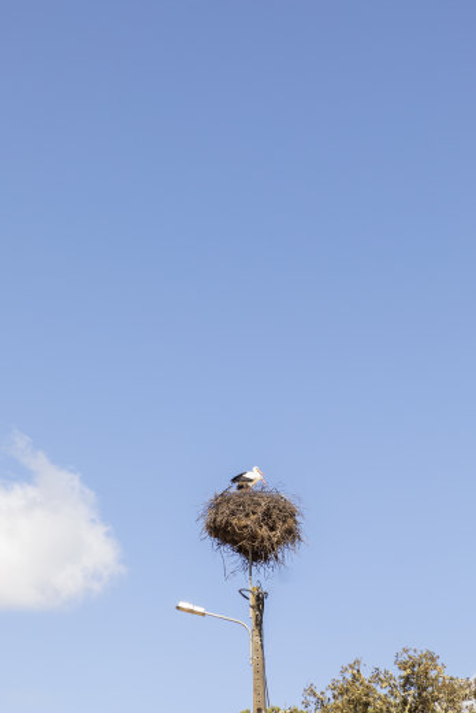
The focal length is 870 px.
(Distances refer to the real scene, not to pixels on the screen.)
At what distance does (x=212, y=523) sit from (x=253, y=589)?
3.00 metres

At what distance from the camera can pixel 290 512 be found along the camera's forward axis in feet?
73.8

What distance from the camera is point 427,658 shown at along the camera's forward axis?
26.1m

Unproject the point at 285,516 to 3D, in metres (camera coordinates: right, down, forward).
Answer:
(1.20, 4.10, 22.33)

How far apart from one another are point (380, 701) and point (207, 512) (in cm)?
864

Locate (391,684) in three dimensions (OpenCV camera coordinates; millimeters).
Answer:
(4604, 9851, 26330)

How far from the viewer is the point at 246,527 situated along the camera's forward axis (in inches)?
861

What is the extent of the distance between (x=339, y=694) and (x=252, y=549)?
7.85 m

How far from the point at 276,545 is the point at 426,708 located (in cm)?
854

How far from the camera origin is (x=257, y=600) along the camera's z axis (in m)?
19.7

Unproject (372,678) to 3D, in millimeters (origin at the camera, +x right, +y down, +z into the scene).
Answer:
(4069, 9739, 26583)

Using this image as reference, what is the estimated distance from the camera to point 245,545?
22090 mm

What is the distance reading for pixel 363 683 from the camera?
2656 centimetres

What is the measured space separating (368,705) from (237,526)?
28.3 ft

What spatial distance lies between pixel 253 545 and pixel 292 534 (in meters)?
1.09

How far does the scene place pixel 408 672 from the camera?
85.6ft

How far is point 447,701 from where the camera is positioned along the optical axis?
26718 millimetres

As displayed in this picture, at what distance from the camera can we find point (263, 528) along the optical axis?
21.9m
